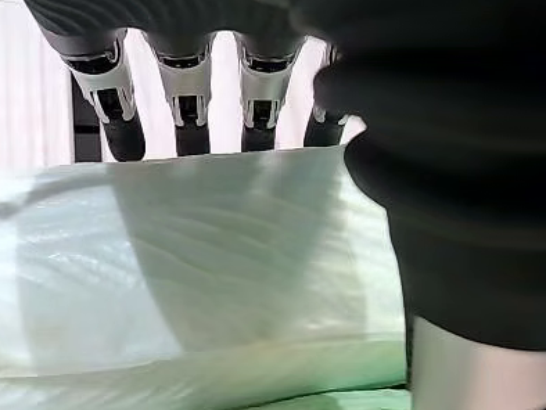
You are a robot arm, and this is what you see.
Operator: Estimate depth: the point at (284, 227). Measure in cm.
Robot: about 11.5 centimetres
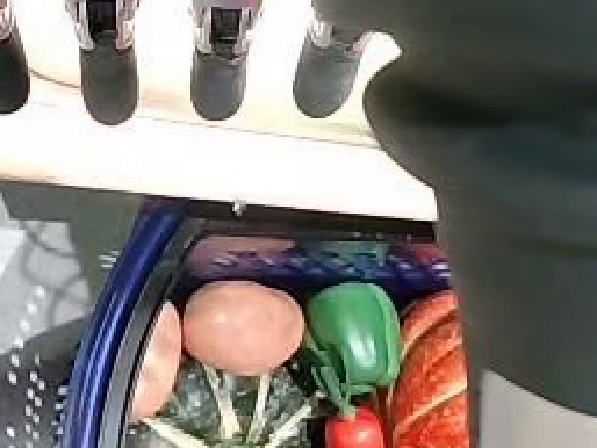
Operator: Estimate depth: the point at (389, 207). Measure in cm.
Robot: about 29.3 centimetres
